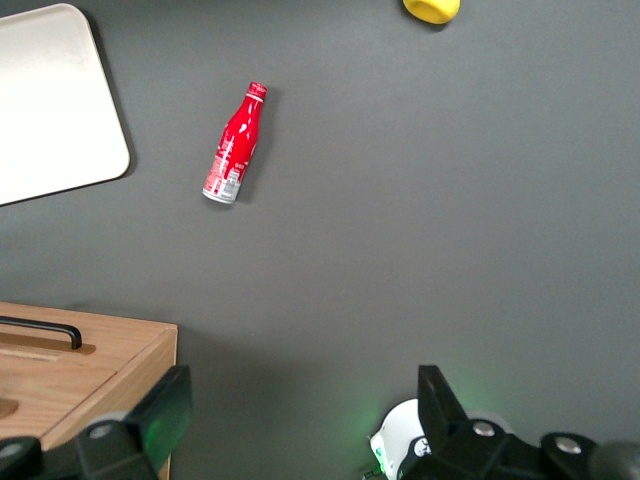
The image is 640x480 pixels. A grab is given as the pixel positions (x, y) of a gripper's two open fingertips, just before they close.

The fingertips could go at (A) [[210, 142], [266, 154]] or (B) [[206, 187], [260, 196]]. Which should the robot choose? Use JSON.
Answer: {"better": "A", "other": "off_balance"}

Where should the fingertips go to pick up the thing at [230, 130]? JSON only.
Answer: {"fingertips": [[218, 135], [261, 151]]}

